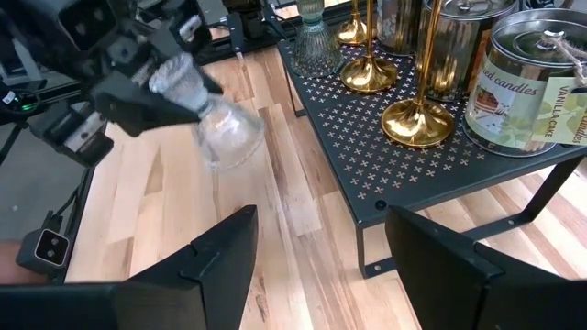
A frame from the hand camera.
The scene depth at the cream paper tag is 20.6 cm.
In the end effector's frame, the cream paper tag's up/down displacement from the approach line is 0.9 cm up.
I need to move sideways to line up with the cream paper tag, and the move is 17.2 cm right.
